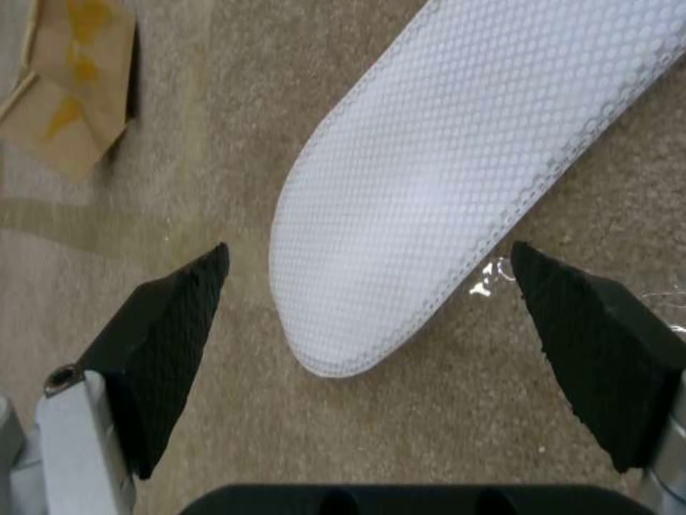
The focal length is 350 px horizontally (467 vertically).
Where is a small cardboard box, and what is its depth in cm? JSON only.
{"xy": [63, 113], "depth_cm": 33.6}
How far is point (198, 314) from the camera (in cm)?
10.1
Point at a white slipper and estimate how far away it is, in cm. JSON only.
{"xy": [491, 91], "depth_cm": 16.4}
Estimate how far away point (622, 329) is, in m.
0.075
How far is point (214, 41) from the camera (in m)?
0.290
